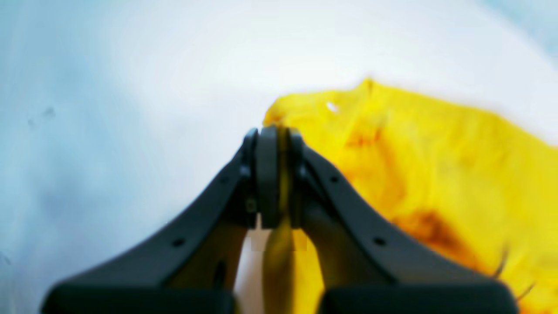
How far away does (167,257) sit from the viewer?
5.5cm

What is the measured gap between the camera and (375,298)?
0.038 meters

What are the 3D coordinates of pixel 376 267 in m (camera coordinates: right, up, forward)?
(0.021, -0.024, 0.052)

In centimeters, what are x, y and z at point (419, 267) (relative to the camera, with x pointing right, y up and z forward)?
(3.1, -2.4, 5.2)

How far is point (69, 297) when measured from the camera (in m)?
0.039

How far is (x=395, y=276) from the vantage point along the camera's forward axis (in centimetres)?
4.9

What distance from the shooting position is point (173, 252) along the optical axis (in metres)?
0.056

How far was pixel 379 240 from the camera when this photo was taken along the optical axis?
0.198ft

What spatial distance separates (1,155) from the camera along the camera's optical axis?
0.673ft

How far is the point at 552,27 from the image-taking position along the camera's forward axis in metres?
0.397

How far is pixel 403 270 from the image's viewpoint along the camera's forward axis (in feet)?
0.167

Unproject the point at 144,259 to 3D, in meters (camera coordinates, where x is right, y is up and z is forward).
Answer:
(-0.031, -0.023, 0.054)
